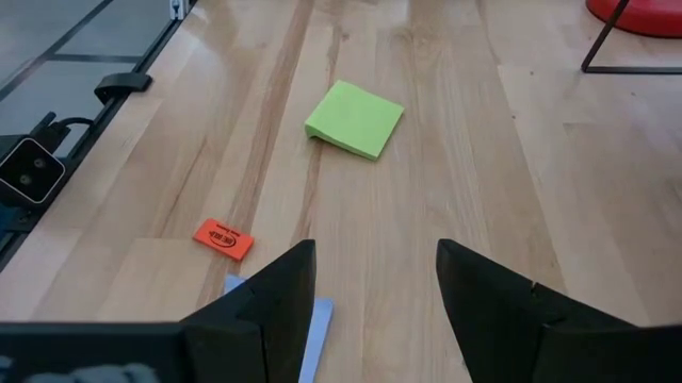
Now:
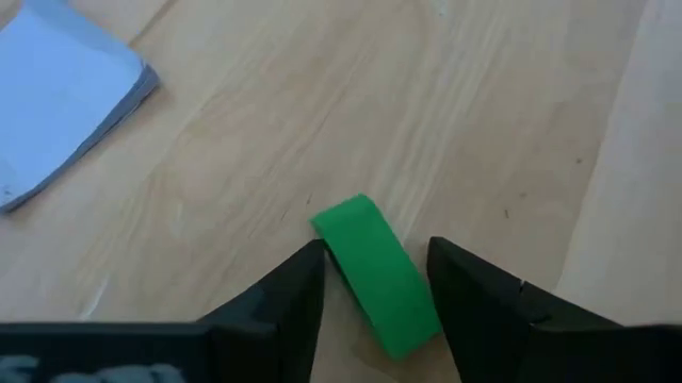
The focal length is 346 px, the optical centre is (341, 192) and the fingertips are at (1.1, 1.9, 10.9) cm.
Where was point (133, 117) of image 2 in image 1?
[333, 328]
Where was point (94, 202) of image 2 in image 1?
out of view
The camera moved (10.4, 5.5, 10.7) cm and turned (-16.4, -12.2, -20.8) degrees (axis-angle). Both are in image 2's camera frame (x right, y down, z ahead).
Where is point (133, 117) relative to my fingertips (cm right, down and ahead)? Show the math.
Same point in image 1: (333, 328)
Lens distortion: small
Corrected for the turn = (333, 328) rotated by (16.4, 12.2, 20.8) degrees = (376, 227)
Shift in x = 376 - 133 = 243 px
Pixels from centre = 376 - 341 = 35 px
Depth = (focal length * move right - pixels from centre * move ahead) / shift = (346 * 10.4 - 35 * 10.7) / 243 = (3598.4 - 374.5) / 243 = 3223.9 / 243 = 13.3 cm
Right of the camera = (x - centre x) * depth / focal length = (133 - 341) * 13.3 / 346 = -8.0 cm
Down from the camera = (y - centre y) * depth / focal length = (117 - 192) * 13.3 / 346 = -2.9 cm
From the fingertips = (right, down, depth) - fingertips = (-8.0, -2.9, 13.3) - (1.1, 1.9, 10.9) = (-9.1, -4.8, 2.4) cm
Between the fingers? no
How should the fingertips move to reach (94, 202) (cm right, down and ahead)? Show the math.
Same point in image 1: out of view, so can't triangulate
Depth by eye ≈ 12.3 cm
Right of the camera = (x - centre x) * depth / focal length = (94 - 341) * 12.3 / 346 = -8.8 cm
Down from the camera = (y - centre y) * depth / focal length = (202 - 192) * 12.3 / 346 = 0.4 cm
From the fingertips = (right, down, depth) - fingertips = (-8.8, 0.4, 12.3) - (1.1, 1.9, 10.9) = (-9.9, -1.5, 1.4) cm
Between the fingers? no
